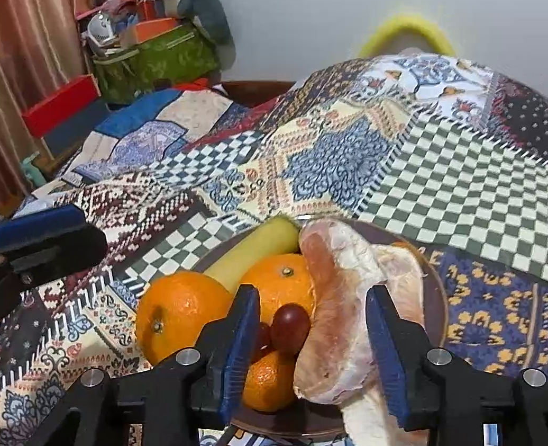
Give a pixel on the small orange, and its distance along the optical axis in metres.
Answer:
[266,381], 0.152 metres

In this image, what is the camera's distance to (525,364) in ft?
0.47

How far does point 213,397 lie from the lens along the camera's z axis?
7.0 centimetres

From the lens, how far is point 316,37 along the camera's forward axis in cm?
125.6

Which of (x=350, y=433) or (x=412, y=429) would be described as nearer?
(x=412, y=429)

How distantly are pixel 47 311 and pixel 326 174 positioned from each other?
1.000 feet

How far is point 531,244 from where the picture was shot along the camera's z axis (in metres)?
0.21

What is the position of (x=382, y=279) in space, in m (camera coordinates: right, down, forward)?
(0.048, 0.025, 0.139)

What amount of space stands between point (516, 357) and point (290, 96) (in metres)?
0.49

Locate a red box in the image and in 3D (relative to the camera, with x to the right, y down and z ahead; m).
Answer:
(60, 103), at (-0.711, -0.380, 0.855)

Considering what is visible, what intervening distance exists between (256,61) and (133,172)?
1.30m

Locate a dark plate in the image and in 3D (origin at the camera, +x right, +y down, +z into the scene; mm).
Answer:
(435,288), at (109, 46, 201)

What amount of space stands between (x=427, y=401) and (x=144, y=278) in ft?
0.84

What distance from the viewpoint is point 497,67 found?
92.2cm

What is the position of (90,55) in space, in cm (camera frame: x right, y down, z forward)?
(-107.5, -92.7, 147.4)

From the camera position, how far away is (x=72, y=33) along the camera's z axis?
4.249 ft

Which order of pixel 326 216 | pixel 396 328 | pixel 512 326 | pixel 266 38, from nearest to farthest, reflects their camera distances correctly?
pixel 396 328 < pixel 512 326 < pixel 326 216 < pixel 266 38

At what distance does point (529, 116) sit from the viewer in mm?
328

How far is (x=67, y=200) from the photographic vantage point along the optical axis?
15.05 inches
